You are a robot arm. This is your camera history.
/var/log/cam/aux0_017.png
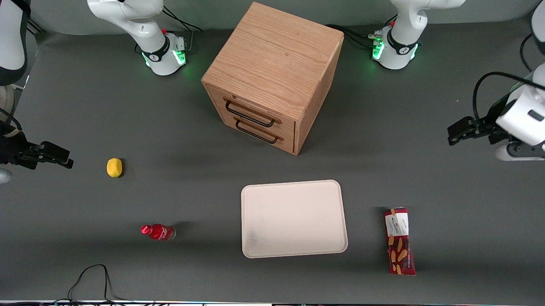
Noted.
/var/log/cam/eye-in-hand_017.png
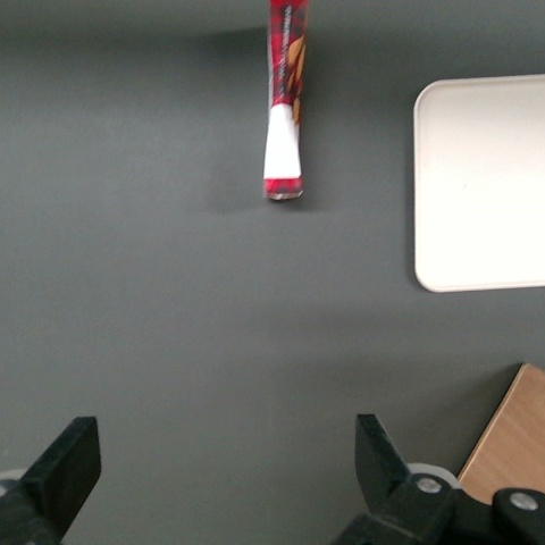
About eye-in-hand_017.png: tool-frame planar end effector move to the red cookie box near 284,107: Right: 4.3 cm / up: 17.8 cm.
